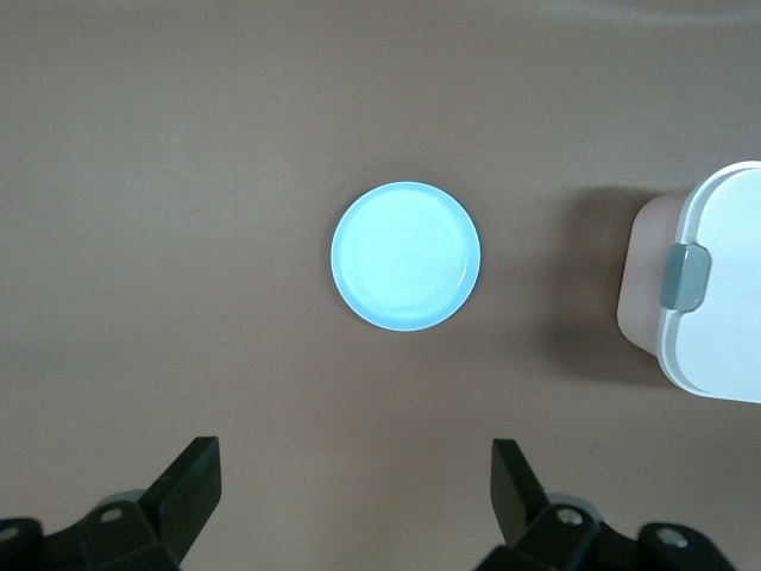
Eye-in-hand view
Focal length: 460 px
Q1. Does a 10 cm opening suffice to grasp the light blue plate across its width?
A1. Nope

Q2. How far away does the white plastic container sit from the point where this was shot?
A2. 45.1 cm

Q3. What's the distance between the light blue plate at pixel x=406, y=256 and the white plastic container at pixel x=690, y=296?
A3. 31.0 cm

